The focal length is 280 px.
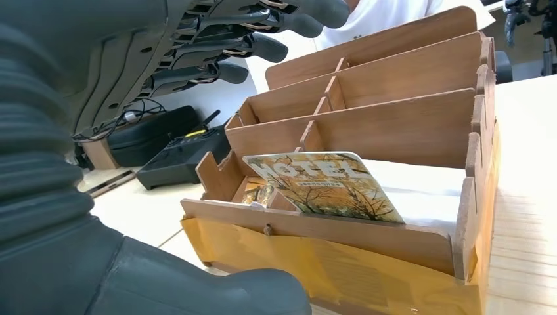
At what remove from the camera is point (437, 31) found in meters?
0.195

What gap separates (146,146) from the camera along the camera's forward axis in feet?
2.376

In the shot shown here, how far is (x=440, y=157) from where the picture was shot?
165mm

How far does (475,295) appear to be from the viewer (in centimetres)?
10.6

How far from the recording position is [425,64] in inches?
7.41

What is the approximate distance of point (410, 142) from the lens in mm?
171

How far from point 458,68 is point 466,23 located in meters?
0.032

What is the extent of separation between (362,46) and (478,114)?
0.126 metres

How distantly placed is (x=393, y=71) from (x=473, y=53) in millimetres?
48

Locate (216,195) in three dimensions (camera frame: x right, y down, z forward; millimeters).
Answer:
(-57, 32, 252)

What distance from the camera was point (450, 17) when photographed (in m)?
0.187

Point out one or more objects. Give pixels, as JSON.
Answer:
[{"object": "room key", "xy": [324, 184]}]

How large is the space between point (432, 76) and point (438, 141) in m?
0.055

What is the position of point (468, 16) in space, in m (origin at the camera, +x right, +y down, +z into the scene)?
(0.122, -0.093, 0.181)

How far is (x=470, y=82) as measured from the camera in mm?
179
